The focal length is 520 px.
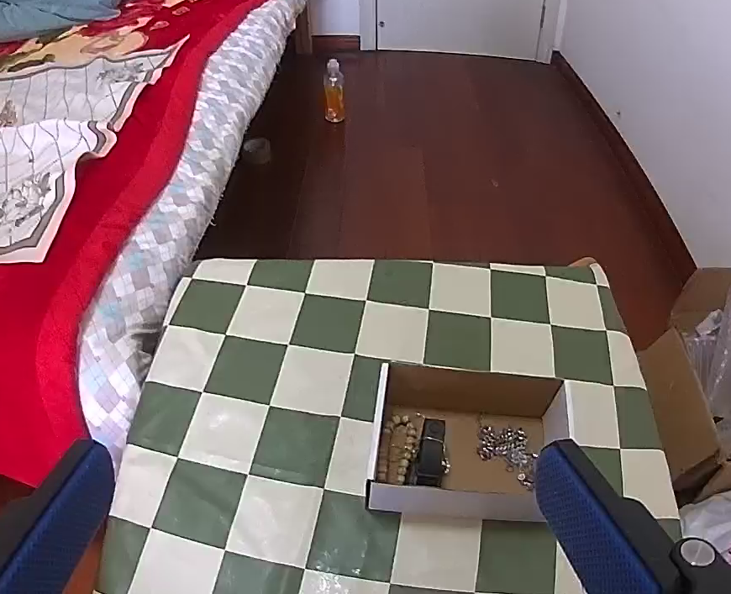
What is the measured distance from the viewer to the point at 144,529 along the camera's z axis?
41.1 centimetres

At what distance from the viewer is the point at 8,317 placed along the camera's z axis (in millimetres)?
501

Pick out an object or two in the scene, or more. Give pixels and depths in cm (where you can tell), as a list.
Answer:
- black band (432, 451)
- silver chain (507, 449)
- shallow white cardboard box (465, 508): 41.7 cm

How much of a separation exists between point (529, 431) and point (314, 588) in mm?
259

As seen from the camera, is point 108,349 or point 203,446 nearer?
point 203,446

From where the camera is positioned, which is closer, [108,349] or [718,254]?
[108,349]

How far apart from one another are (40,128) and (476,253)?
1053 mm

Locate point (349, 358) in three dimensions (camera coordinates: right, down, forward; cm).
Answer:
(-1.7, 6.6, 55.3)

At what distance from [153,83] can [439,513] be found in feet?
3.06

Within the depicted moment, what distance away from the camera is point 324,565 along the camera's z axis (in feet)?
1.32

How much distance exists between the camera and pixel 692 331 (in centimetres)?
95.5

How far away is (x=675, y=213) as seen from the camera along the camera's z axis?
129.6 centimetres

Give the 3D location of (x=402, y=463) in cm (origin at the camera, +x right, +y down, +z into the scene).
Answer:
(3.7, 15.5, 46.5)

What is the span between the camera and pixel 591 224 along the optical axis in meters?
1.41

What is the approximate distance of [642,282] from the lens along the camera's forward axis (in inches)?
49.75

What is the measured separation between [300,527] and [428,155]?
139.1cm

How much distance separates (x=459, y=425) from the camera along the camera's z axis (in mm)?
500

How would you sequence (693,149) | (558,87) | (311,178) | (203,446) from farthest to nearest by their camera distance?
1. (558,87)
2. (311,178)
3. (693,149)
4. (203,446)
